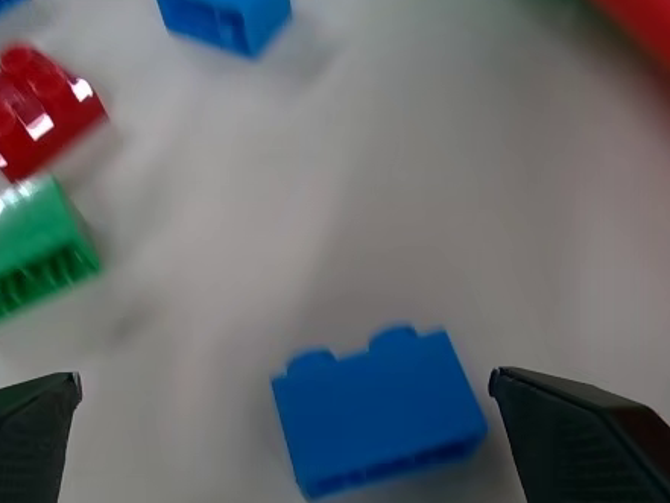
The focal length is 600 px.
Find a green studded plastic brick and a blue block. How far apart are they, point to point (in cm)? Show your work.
Green studded plastic brick: at (14, 249), depth ≈ 13.9 cm
Blue block: at (371, 417), depth ≈ 10.7 cm
Difference in the image plane ≈ 8.4 cm
Depth difference = 13.9 - 10.7 = 3.2 cm
Distance = √(difference in the image plane² + depth difference²) = √(8.4² + 3.2²) = 9.0 cm
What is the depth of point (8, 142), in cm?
16.3
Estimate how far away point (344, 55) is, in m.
0.171
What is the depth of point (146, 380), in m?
0.135
